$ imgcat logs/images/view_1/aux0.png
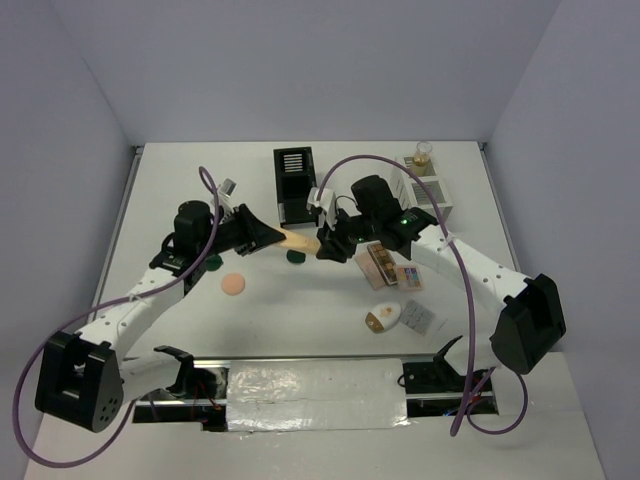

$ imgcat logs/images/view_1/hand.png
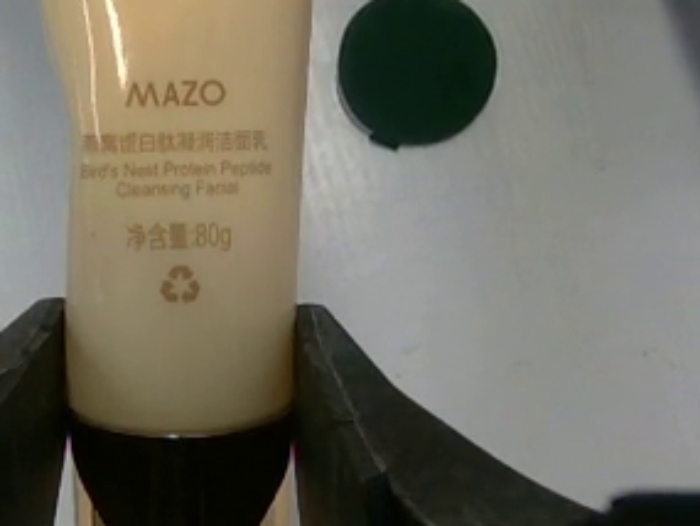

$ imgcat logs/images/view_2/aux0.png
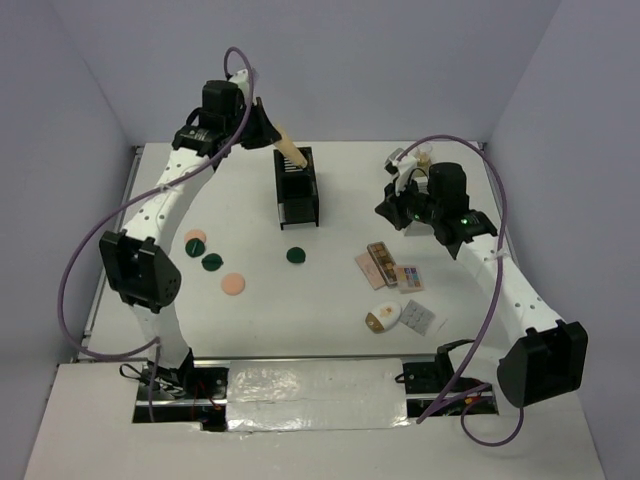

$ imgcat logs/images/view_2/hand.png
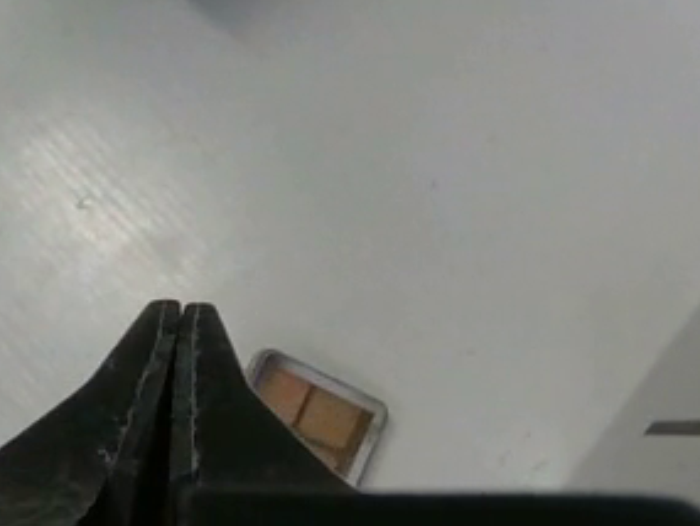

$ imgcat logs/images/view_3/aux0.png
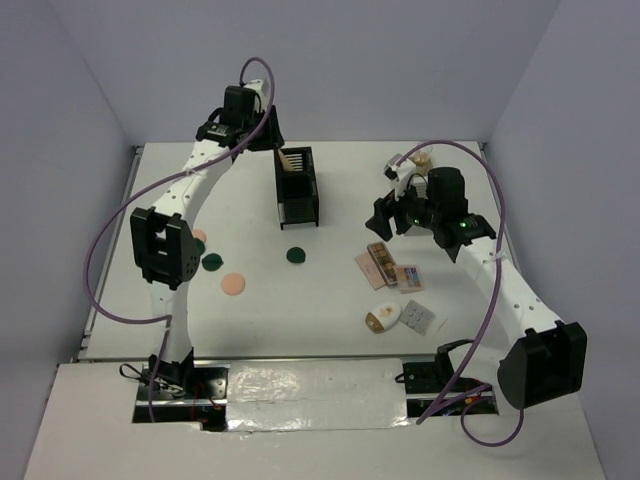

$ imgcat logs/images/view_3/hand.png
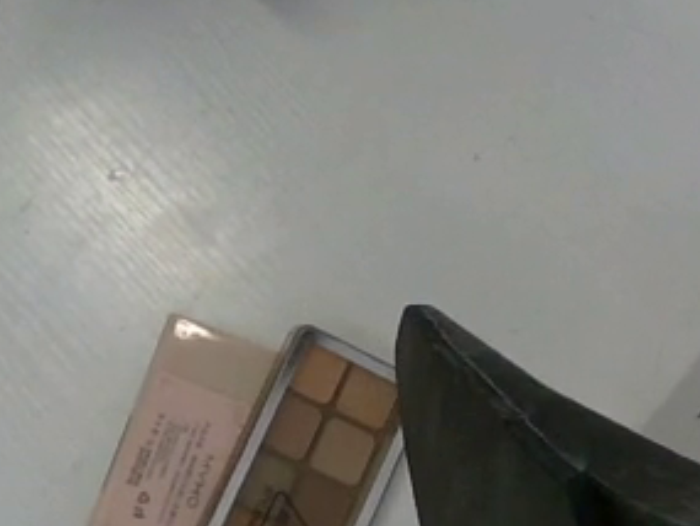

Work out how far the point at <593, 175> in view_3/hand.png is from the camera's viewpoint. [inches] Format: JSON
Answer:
{"result_in": 14.4}
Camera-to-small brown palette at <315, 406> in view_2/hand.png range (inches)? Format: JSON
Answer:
{"result_in": 13.6}
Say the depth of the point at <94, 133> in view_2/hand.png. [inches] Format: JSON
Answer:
{"result_in": 14.4}
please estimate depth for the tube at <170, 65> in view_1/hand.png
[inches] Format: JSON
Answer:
{"result_in": 4.7}
